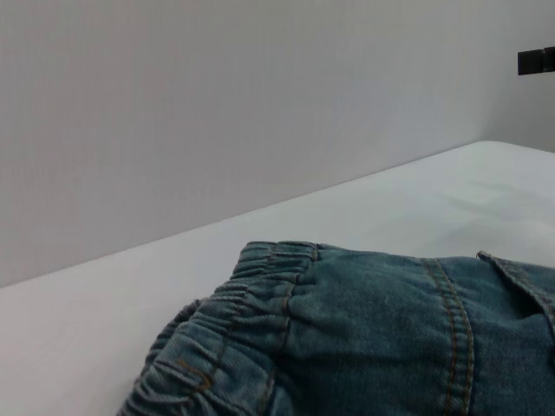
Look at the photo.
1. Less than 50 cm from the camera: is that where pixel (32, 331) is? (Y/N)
Y
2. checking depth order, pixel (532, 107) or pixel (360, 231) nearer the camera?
pixel (360, 231)
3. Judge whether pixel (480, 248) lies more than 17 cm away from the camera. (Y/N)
Y
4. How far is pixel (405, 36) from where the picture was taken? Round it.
roughly 53 cm
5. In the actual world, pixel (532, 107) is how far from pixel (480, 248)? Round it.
roughly 46 cm
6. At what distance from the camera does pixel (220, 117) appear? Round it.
roughly 41 cm
